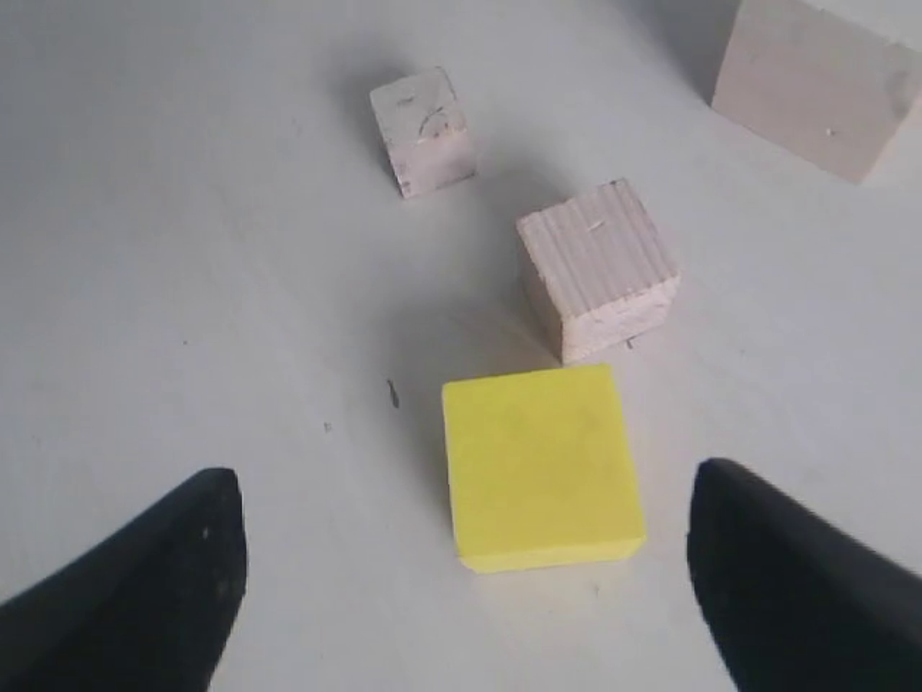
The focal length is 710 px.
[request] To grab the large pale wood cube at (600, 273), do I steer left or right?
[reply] In the photo, the large pale wood cube at (600, 273) is found to the right of the gripper.
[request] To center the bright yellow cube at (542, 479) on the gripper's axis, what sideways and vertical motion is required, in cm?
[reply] The in-plane displacement from the gripper axis to the bright yellow cube at (542, 479) amounts to 2.7 centimeters to the right and 5.8 centimeters down.
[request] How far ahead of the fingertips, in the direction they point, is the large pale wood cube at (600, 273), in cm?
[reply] Only counting the approach direction, the large pale wood cube at (600, 273) is forward of the fingertip plane by 16.4 centimeters.
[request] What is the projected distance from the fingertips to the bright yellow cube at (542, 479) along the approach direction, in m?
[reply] The axial distance from the jaws to the bright yellow cube at (542, 479) is 0.099 meters.
